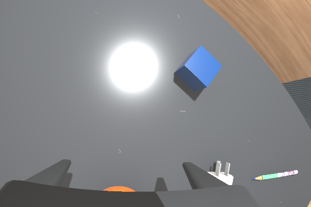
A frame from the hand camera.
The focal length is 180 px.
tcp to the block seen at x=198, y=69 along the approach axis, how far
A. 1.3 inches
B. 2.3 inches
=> B. 2.3 inches
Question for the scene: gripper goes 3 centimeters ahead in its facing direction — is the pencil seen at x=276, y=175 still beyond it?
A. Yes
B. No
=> A. Yes
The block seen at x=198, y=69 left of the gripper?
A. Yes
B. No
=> B. No
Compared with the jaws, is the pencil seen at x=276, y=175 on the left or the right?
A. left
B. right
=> B. right
